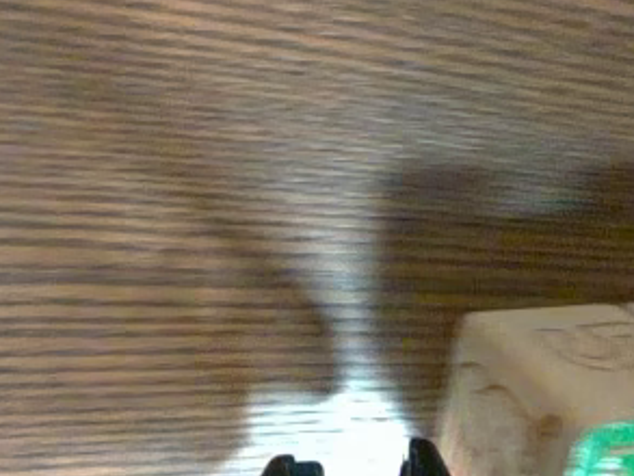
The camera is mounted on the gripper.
What's the depth of the spot at pixel [509, 345] in this frame, in centimeters?
Answer:
around 9.9 cm
So how far away from us is the spot at pixel [561, 115] in this picture, in centimeters?
Answer:
around 10.1 cm
Depth estimate for the spot at pixel [135, 347], please. Measure in centimeters.
Answer:
around 9.3 cm
Please tell me the depth of the spot at pixel [126, 373] as seen from the camera. Measure in centimeters.
Answer:
around 9.4 cm
What's the depth of the spot at pixel [124, 262] in this frame, in centimeters?
Answer:
around 8.9 cm
How far does the spot at pixel [384, 141] lie from the point of view of this shot, in centimeters?
Answer:
around 9.4 cm
does the camera sit more than 6 cm from the spot at pixel [490, 63]
Reply YES or NO.
Answer:
YES
